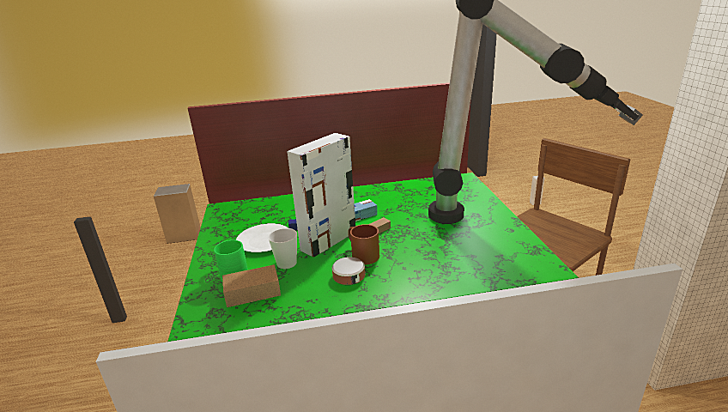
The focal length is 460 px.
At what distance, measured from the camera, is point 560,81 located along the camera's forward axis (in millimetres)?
1164

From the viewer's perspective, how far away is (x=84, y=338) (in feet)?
7.976

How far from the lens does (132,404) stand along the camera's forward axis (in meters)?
0.764

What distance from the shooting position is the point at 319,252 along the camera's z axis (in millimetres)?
1316

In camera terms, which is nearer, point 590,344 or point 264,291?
point 590,344

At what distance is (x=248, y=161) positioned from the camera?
66.61 inches

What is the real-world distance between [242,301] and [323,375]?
0.397m

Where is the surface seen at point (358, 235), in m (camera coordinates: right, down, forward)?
(-0.016, 0.083, 1.296)

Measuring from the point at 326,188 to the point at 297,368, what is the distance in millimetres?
576

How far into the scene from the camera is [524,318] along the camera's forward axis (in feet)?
2.728

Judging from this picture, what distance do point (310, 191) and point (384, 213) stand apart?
0.366 m

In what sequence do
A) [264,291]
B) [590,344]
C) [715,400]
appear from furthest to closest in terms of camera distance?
[715,400], [264,291], [590,344]

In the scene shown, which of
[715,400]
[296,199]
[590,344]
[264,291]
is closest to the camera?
[590,344]

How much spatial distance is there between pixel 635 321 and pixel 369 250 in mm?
624

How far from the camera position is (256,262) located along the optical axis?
1.297 metres

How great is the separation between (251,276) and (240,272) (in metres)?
0.039

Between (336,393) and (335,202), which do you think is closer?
(336,393)

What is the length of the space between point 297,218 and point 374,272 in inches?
10.32

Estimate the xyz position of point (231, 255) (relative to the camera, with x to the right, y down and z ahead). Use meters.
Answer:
(-0.335, 0.125, 1.170)

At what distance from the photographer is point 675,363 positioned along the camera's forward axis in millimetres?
1900

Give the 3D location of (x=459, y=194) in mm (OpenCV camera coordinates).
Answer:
(333, -40, 1614)

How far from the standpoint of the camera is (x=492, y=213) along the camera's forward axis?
1.480 m
